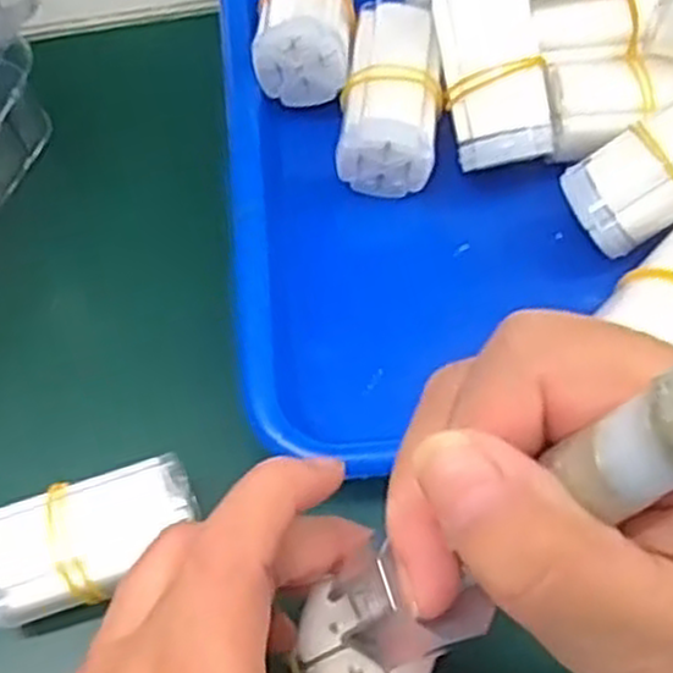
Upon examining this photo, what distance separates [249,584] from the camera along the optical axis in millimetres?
201

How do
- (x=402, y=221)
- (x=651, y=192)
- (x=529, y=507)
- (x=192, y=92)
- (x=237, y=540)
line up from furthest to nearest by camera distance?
1. (x=192, y=92)
2. (x=402, y=221)
3. (x=651, y=192)
4. (x=237, y=540)
5. (x=529, y=507)

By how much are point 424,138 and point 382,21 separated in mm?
58

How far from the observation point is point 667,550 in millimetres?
170

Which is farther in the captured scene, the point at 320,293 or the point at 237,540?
the point at 320,293

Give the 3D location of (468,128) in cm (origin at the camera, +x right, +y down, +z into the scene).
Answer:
(4.9, -7.7, 35.5)

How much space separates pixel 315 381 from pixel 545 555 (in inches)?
7.54

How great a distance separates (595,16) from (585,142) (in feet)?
0.191

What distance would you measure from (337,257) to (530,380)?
21.1 cm

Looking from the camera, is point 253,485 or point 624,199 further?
point 624,199

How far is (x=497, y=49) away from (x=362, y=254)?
9.1 centimetres

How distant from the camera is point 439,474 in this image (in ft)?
0.541

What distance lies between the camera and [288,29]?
0.360 meters

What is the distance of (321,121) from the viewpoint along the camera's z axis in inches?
15.18

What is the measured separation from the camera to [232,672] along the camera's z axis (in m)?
0.194

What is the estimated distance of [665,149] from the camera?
33.8cm

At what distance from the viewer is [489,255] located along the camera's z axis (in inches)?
14.50

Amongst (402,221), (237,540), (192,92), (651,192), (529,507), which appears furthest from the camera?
(192,92)

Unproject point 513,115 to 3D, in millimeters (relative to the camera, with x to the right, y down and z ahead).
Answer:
(65, -81, 354)

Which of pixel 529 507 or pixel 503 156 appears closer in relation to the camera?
pixel 529 507

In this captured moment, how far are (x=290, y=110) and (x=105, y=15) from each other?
0.103 metres

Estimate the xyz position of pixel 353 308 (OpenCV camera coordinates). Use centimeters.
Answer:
(0.7, -1.1, 36.4)

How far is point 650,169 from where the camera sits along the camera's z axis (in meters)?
0.332
